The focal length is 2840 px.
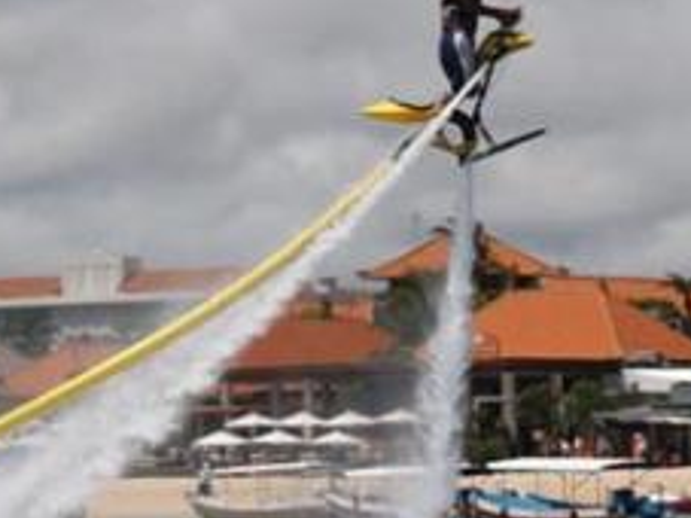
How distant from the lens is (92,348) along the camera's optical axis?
41016mm

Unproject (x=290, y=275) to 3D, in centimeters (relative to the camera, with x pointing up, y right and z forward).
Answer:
(-18, -58, 3004)

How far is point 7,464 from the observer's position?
3067 centimetres

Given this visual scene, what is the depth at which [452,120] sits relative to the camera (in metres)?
29.0

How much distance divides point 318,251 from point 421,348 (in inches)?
111

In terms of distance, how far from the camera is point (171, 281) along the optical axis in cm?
3165

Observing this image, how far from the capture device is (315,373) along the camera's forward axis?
2194 inches

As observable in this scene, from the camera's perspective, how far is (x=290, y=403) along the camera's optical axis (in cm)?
6485

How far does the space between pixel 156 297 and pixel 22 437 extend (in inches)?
86.3

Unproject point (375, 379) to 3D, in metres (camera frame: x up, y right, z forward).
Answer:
(-1.44, 0.36, 34.15)

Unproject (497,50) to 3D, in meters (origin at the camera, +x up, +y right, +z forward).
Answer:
(2.11, 1.53, 28.77)

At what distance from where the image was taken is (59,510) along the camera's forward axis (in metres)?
30.2

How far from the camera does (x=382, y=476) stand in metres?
34.0

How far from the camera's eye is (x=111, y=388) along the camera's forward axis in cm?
3034
